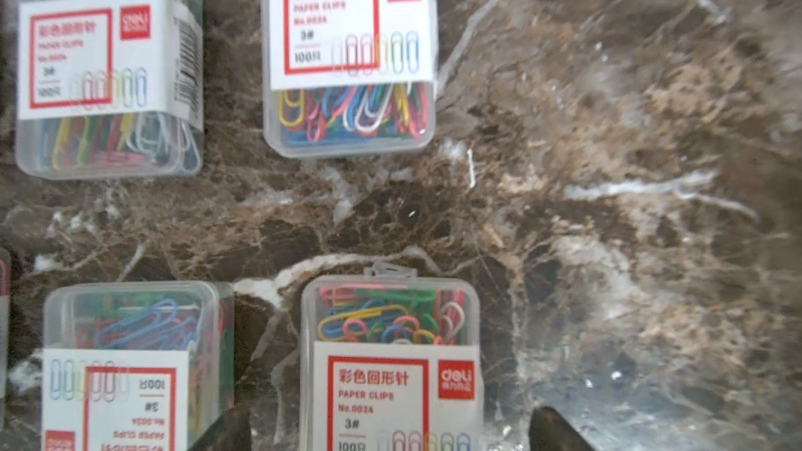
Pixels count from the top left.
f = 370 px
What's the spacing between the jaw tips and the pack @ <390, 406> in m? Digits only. 0.009
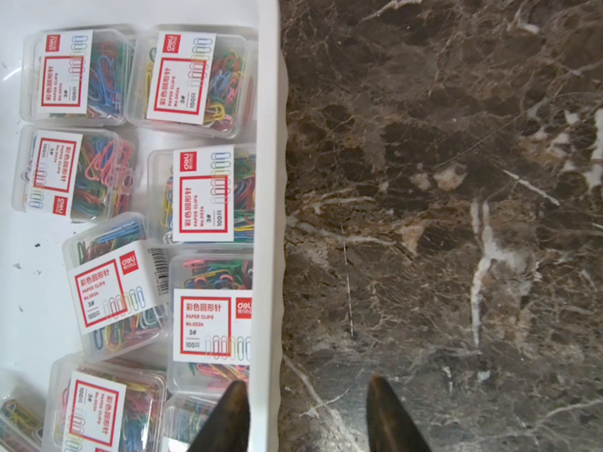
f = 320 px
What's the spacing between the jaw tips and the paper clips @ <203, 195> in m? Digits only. 0.112
